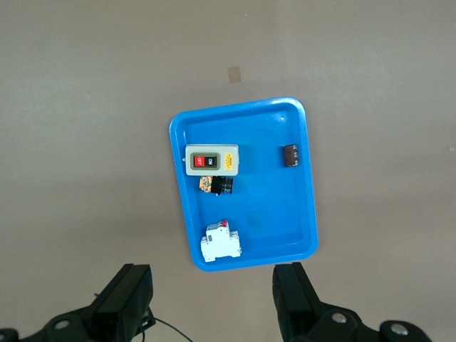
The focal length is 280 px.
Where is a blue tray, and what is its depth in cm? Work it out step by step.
Pixel: (269, 206)
Edges: (234, 105), (256, 265)
Size in the image = sqrt((256 - 234)^2 + (265 - 105)^2) = 162 px
Actual size: about 32.8 cm
Depth = focal length * actual size / size in the image = 280 * 32.8 / 162 = 56.7 cm
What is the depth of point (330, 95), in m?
0.546
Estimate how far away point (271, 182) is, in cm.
57.4
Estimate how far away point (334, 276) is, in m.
0.612
